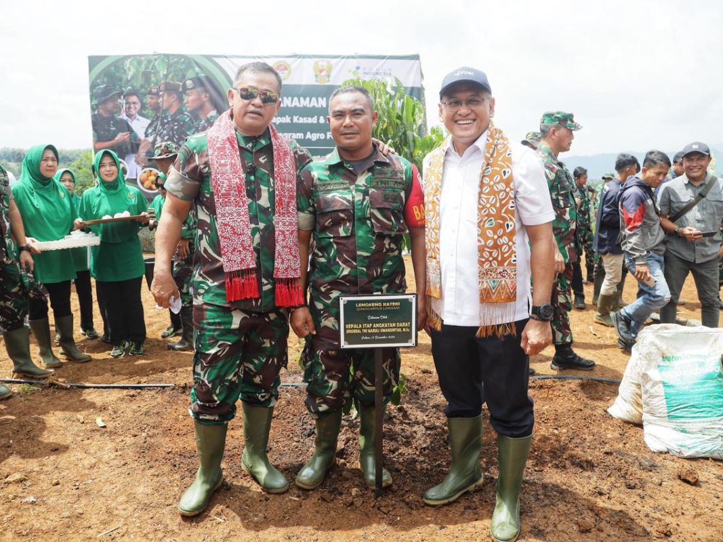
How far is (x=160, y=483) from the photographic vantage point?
2940mm

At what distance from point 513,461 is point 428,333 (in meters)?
0.74

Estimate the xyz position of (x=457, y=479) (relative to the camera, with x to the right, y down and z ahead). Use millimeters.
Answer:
(512, 1120, 2771)

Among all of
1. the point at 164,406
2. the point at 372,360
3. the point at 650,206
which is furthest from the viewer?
the point at 650,206

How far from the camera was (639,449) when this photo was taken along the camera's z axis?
333 cm

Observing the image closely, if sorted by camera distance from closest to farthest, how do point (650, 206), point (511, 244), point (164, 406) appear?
point (511, 244), point (164, 406), point (650, 206)

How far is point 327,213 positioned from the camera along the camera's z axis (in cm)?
267

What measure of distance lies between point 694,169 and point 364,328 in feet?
13.8

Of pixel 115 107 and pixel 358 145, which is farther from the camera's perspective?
pixel 115 107

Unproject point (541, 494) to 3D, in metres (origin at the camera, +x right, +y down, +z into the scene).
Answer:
(0.98, 1.21, 2.81)

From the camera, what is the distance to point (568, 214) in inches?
178

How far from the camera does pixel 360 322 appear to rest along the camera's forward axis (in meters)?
2.50

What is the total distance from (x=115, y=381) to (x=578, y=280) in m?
6.38

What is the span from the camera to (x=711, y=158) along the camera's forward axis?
5.21 m

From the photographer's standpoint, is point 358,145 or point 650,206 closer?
point 358,145

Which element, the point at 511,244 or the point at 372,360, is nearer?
the point at 511,244

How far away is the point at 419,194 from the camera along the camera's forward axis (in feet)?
9.11

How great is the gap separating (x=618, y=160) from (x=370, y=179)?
18.0 ft

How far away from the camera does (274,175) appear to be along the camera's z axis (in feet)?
8.58

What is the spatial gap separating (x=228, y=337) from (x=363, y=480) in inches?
45.7

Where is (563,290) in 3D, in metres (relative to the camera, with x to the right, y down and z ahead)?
(1.83, 0.17, 4.70)

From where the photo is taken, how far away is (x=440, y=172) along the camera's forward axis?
2.53 metres

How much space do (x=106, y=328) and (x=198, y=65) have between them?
603 centimetres
